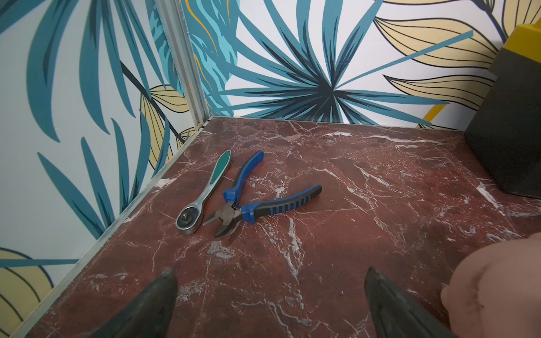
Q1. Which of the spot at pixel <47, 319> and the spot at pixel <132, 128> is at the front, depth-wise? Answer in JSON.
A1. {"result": "spot at pixel <47, 319>"}

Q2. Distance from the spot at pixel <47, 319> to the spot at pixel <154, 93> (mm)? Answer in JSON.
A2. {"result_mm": 328}

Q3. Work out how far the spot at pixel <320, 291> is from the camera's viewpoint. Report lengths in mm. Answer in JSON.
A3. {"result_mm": 179}

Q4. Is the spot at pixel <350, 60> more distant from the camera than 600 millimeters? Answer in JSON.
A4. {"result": false}

